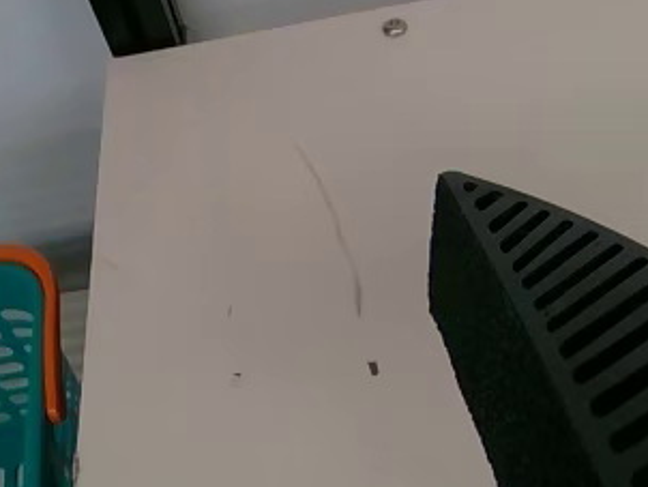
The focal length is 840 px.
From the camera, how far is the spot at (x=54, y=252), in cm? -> Approximately 71.3 centimeters
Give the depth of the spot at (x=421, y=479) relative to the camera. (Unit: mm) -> Approximately 332 millimeters
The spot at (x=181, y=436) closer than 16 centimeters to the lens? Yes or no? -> No
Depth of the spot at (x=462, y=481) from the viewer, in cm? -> Approximately 33.0 centimeters
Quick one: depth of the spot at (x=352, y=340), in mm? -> Approximately 368 millimeters
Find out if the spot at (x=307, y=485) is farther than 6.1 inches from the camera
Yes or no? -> Yes
